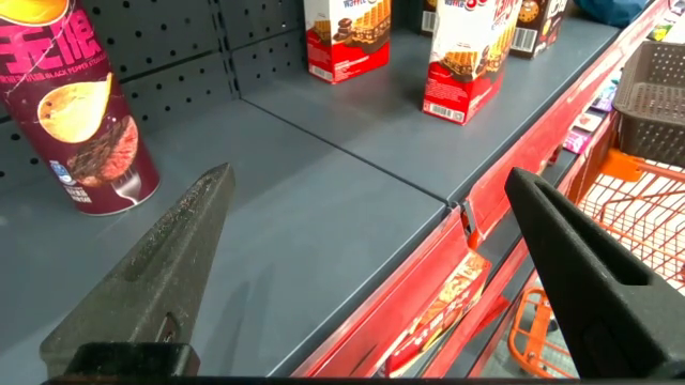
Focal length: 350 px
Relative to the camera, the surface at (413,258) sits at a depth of 0.266 m.
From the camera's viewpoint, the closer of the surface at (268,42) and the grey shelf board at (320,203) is the grey shelf board at (320,203).
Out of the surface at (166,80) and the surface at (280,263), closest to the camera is the surface at (280,263).
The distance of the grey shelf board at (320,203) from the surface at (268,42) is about 0.255 m.
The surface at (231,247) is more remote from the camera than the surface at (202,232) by 0.167 m.
